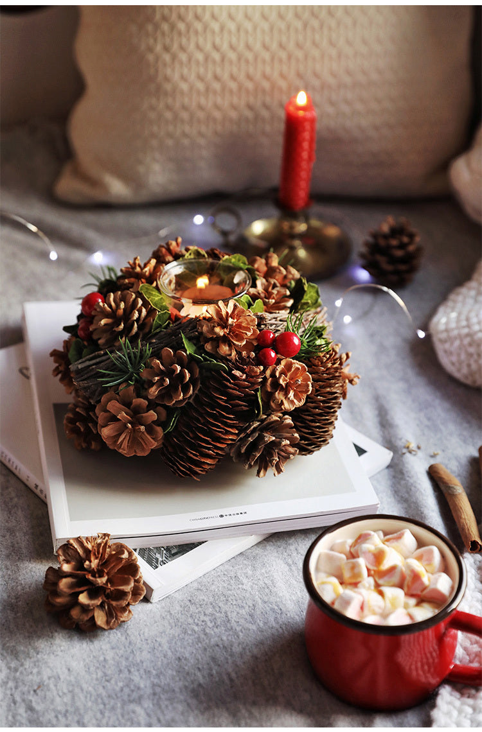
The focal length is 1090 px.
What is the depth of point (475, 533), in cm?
71.2
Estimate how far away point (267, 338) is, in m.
0.69
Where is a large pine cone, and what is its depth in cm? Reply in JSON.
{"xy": [206, 426], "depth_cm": 68.7}
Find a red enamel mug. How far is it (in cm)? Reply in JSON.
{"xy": [387, 647], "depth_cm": 59.1}
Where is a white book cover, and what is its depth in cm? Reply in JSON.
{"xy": [162, 493], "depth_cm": 71.5}
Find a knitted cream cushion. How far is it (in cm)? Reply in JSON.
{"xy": [242, 90], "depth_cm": 101.3}
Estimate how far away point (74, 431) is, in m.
0.73
